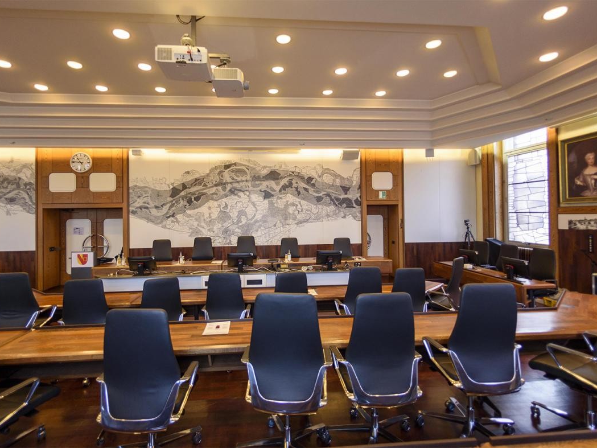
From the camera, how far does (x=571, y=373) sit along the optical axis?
2.22 m

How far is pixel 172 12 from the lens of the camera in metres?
3.16

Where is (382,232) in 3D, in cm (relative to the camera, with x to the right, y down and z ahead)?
(229, 23, 899)

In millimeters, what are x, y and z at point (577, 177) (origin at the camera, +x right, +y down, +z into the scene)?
(5040, -847, 6080)

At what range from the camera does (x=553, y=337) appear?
2369 mm

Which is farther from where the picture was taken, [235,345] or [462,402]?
[462,402]

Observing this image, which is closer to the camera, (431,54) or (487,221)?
(431,54)

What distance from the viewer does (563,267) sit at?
6421 millimetres

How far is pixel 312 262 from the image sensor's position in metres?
5.61

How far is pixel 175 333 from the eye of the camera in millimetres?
2381

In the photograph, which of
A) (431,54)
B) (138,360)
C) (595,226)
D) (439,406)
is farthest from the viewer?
(595,226)

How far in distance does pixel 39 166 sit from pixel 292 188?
19.3 feet

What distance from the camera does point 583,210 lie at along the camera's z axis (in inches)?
236

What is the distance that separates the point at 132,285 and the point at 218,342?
2.87 m

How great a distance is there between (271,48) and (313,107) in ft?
6.63

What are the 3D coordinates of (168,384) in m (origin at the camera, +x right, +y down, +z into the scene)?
(-0.76, 0.93, 1.85)

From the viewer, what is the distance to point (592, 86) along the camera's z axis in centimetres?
466

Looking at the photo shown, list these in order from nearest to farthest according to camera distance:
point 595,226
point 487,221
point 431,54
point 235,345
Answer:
1. point 235,345
2. point 431,54
3. point 595,226
4. point 487,221

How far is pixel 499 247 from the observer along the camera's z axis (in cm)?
672

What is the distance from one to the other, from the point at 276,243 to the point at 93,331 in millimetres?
5788

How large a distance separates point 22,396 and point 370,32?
471 centimetres

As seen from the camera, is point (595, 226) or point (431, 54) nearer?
point (431, 54)

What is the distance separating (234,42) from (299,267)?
329cm
